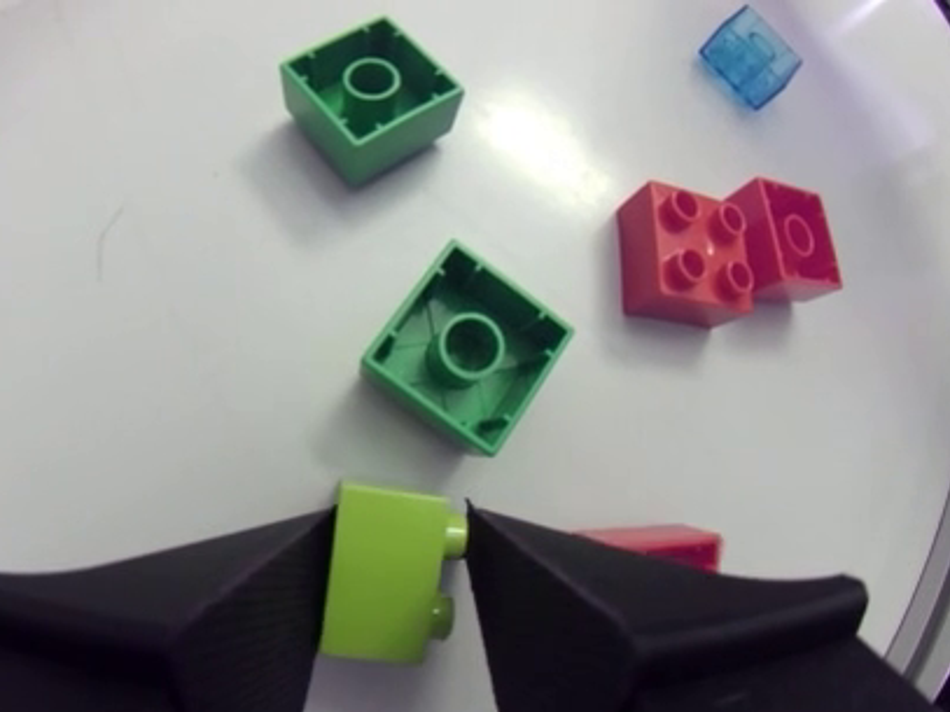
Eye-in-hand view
Operator: check: width of the lime brick < 1 cm?
Robot: Nope
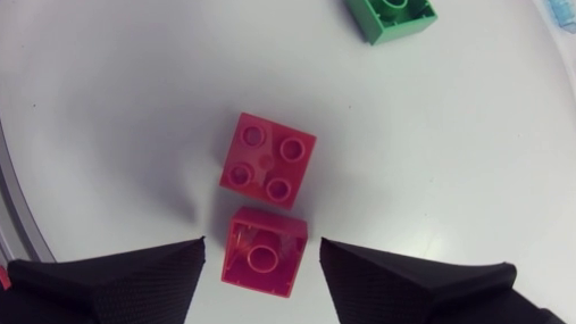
Operator: check: width of the red four-stud brick at column 267, row 158 < 2 cm?
Robot: Nope
